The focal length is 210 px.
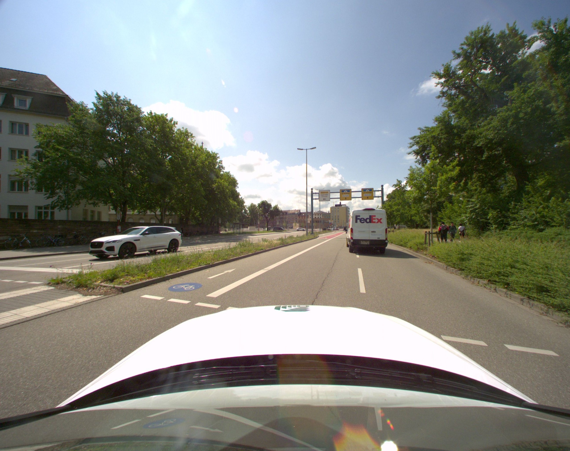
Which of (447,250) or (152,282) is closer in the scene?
(152,282)

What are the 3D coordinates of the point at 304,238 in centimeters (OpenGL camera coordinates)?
(169, -148, -2262)

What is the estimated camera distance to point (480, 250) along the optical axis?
19.7ft

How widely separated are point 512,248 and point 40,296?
34.7ft

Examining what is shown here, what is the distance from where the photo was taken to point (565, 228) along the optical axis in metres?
11.1

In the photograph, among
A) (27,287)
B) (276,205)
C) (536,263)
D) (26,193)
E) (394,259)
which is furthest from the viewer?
(276,205)

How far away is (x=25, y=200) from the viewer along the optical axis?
82.3 ft

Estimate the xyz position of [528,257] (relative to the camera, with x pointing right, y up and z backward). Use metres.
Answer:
(4.90, -0.67, -4.36)

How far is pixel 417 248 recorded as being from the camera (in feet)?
42.2

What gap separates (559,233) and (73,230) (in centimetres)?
3500

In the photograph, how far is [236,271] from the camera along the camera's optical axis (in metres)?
6.84

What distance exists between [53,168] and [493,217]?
36650 millimetres

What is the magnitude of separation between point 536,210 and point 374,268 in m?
12.6

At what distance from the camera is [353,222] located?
11.7 meters

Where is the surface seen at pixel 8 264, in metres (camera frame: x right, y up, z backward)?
(-12.85, -1.81, -9.79)

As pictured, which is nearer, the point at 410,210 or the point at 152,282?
the point at 152,282

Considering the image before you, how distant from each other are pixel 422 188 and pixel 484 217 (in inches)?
389

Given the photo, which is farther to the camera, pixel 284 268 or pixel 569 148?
pixel 569 148

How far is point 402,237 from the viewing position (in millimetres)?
15396

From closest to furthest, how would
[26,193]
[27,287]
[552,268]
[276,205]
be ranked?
[552,268] < [27,287] < [26,193] < [276,205]

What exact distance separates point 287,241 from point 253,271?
10.2 m

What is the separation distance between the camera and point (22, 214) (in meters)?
25.0

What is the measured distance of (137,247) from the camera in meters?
11.2
